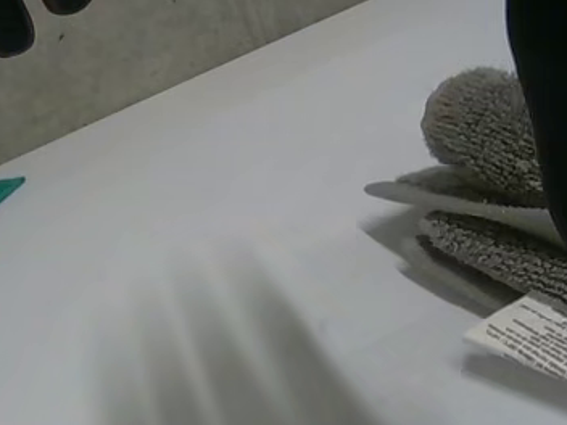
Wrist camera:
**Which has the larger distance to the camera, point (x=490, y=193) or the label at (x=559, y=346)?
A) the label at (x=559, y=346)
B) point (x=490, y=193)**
B

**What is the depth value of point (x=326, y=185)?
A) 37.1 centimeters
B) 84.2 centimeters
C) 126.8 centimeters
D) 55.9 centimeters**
A

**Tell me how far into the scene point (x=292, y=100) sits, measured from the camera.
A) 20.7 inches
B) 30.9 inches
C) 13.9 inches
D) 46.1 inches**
A

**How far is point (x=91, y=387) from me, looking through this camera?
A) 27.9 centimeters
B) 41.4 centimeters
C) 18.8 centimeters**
A

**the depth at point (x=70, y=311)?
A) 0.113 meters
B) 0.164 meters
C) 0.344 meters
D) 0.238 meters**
C

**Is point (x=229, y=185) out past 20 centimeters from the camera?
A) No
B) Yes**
B

